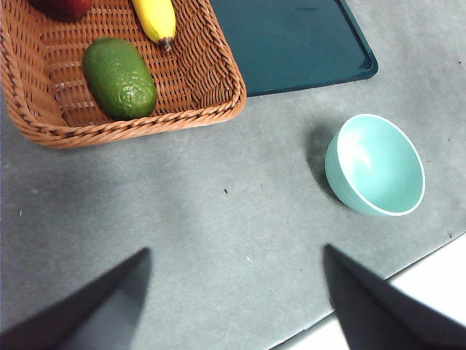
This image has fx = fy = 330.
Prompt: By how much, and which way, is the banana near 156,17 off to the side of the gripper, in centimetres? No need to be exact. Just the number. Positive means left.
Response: 8

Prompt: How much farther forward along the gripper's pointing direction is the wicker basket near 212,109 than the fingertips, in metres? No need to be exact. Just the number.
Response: 0.20

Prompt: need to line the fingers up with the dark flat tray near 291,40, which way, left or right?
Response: right

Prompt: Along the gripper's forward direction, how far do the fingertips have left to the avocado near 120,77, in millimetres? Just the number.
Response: 181

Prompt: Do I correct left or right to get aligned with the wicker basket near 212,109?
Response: left

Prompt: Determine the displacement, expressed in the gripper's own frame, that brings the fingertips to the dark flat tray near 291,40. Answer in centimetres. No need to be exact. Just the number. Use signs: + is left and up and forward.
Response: -7, 9, 39

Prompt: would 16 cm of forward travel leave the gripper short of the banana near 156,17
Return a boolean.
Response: True

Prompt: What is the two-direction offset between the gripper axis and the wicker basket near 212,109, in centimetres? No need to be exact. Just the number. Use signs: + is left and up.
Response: 2, 2

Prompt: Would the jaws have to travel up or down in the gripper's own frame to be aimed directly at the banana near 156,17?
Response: up

